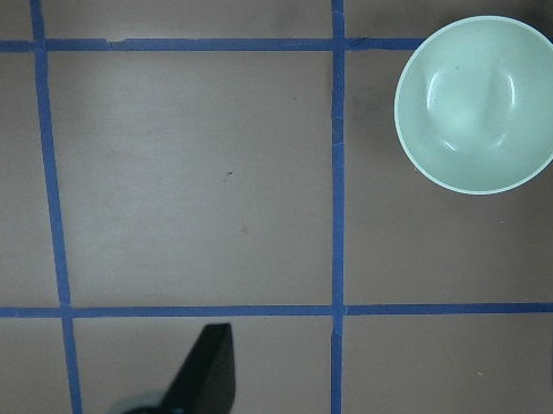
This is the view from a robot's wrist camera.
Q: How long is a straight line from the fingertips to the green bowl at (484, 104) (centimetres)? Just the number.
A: 31.5
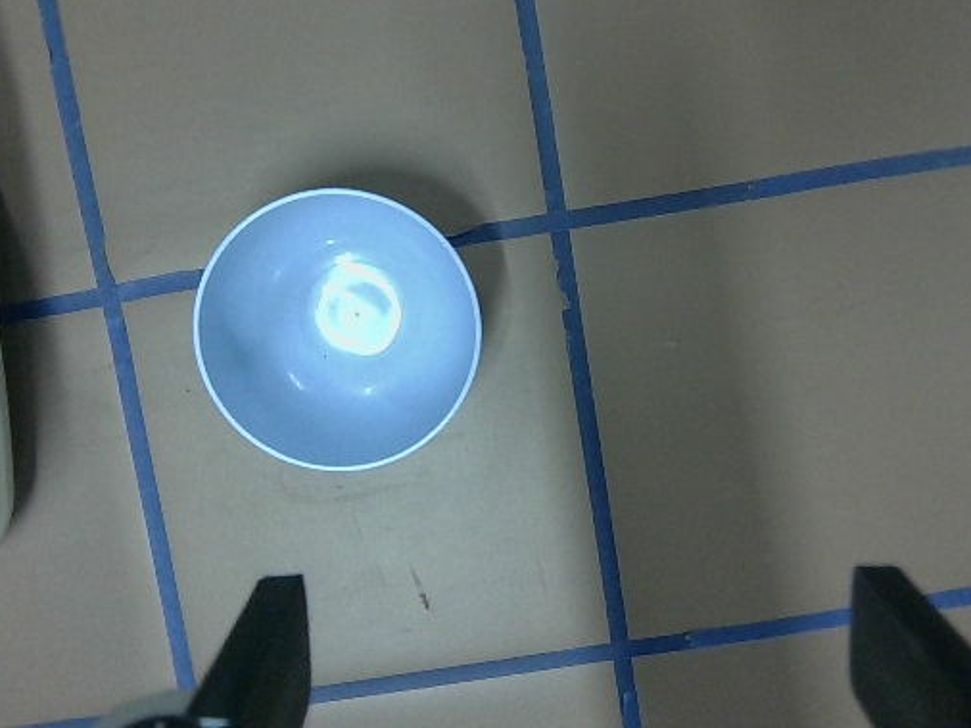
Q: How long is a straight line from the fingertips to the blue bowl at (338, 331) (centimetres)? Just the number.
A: 33.3
